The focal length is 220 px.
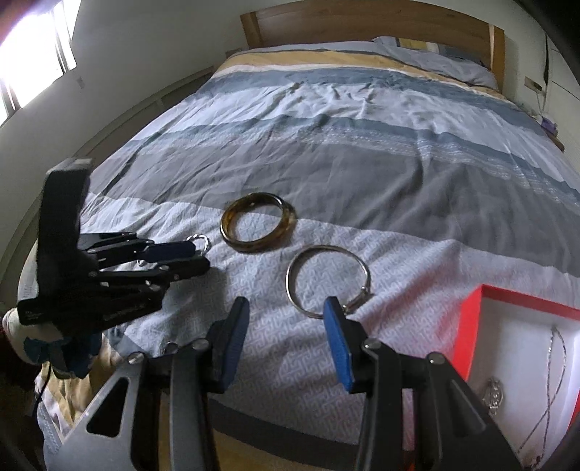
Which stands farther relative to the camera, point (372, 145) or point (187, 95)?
point (187, 95)

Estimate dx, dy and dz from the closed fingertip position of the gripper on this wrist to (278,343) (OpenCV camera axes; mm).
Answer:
(-7, 37, 23)

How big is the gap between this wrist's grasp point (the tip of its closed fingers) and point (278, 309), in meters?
0.043

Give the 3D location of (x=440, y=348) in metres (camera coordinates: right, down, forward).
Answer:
(0.114, 0.078, 0.123)

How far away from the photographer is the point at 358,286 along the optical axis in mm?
169

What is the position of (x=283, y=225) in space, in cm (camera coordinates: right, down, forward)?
(-0.4, -1.8, 21.6)

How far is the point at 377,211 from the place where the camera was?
210 mm

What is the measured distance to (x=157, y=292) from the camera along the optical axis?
0.435 ft

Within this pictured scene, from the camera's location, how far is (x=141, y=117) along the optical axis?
3.566 ft

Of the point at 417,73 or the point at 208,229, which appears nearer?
the point at 208,229

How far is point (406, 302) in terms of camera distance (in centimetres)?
15.2

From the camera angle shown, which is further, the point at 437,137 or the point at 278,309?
the point at 437,137

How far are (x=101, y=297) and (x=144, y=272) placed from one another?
0.142 ft

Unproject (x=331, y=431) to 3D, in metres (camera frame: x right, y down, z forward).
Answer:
(0.030, 0.126, 0.107)

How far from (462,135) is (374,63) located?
2.562ft

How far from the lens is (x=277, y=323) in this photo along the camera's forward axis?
6.38 inches

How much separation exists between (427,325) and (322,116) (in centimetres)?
38.7

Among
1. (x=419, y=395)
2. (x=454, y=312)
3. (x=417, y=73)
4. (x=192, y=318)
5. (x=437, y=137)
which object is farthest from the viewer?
(x=417, y=73)

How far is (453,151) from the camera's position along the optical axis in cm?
25.5

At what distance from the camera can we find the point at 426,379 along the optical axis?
5.7 centimetres

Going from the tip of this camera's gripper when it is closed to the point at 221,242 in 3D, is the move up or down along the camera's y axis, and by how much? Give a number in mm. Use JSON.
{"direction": "up", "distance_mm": 37}

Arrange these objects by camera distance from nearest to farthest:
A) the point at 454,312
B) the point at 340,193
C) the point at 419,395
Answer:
the point at 419,395 → the point at 454,312 → the point at 340,193

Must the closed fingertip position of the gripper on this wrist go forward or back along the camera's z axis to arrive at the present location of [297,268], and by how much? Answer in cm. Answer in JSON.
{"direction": "forward", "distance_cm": 6.0}

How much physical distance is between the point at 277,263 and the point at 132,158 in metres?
0.542

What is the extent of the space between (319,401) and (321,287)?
9.0 centimetres

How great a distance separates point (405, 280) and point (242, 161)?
0.882ft

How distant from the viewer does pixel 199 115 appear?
0.546 metres
